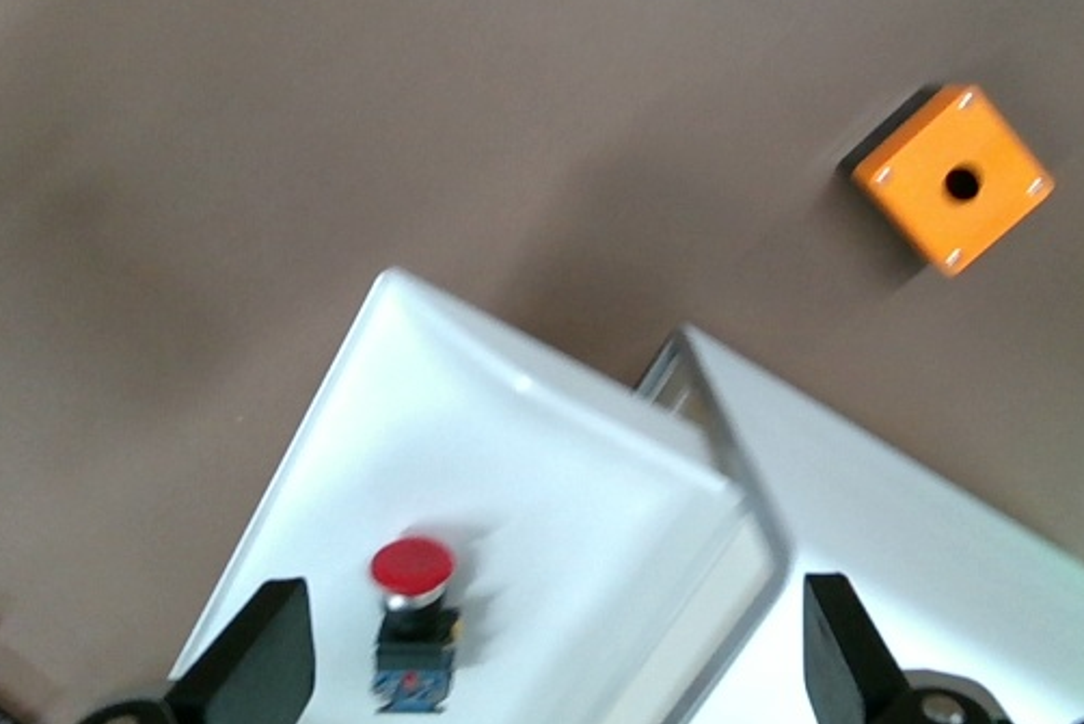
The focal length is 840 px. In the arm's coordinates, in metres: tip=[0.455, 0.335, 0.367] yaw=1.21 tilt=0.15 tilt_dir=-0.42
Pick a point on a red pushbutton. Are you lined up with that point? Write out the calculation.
Red pushbutton: pixel (413, 565)
Where the gripper would land: (592, 228)
Offset right in the picture: about -0.082 m
Offset up in the picture: about -0.123 m
Picture right, in the arm's axes = (cos(yaw), sin(yaw)) = (cos(1.21), sin(1.21)) = (0.353, 0.936)
Picture up, in the arm's axes = (-sin(yaw), cos(yaw)) = (-0.936, 0.353)
Move = offset right * picture right + offset up * picture up = -0.082 * (0.353, 0.936) + (-0.123) * (-0.936, 0.353) = (0.086, -0.120) m
Target = tip + move = (0.455, 0.335) + (0.086, -0.120) = (0.541, 0.215) m
Length of the move = sqrt(0.086^2 + (-0.120)^2) = 0.148 m
Lined up (within 0.02 m)? 0.148 >= 0.02, so no
